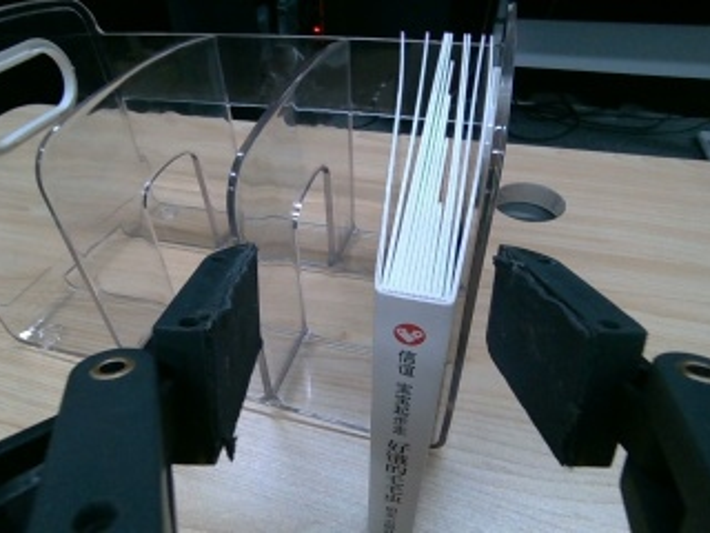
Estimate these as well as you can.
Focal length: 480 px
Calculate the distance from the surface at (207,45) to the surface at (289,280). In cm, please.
The distance is about 14.5 cm.

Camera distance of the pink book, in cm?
I don't see the pink book anywhere in the frame.

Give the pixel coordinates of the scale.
I can't tell, because I don't see any scale.

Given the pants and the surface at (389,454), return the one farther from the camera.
I don't see any pants in this image.

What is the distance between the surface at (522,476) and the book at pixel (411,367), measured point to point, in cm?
Around 12.4 cm, point to point.

